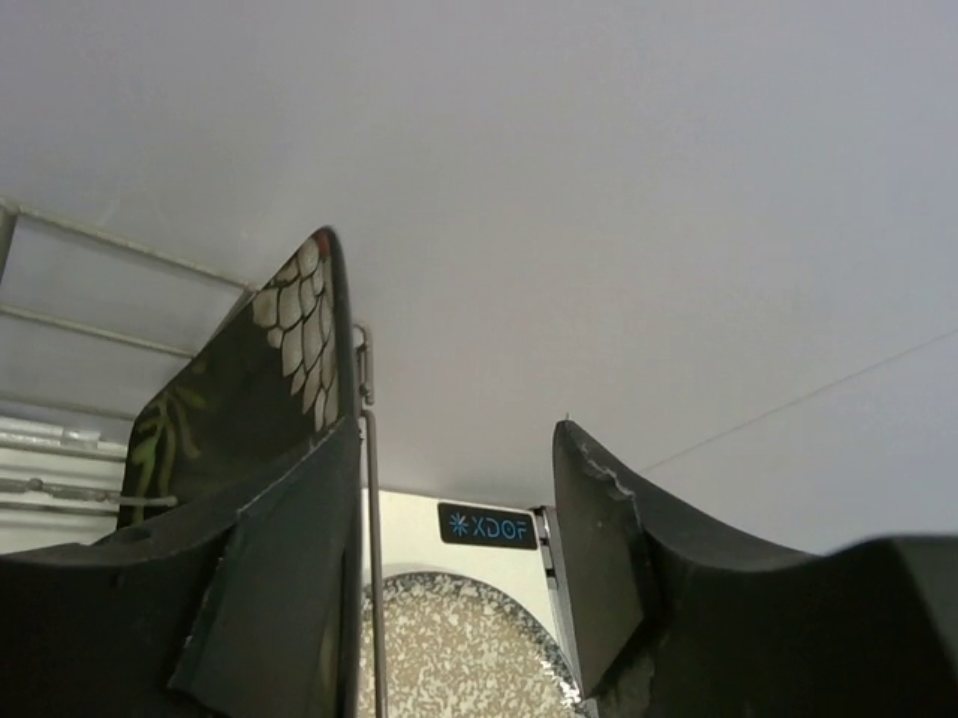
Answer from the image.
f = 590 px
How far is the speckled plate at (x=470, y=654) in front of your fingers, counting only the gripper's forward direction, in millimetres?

25 millimetres

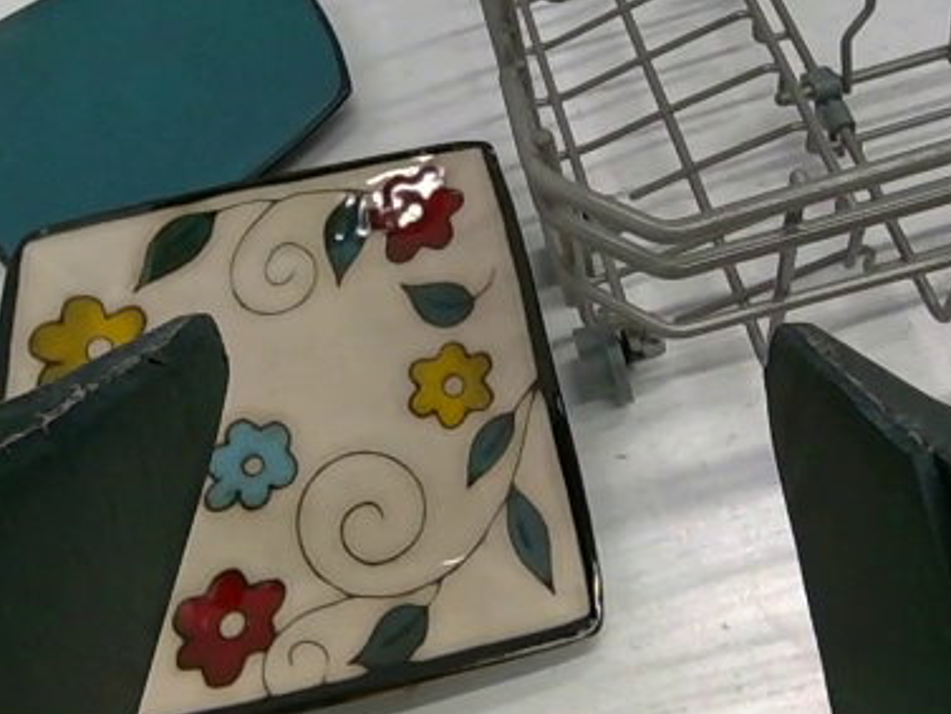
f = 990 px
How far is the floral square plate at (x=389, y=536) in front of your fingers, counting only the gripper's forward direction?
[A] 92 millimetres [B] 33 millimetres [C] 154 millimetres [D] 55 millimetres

[D]

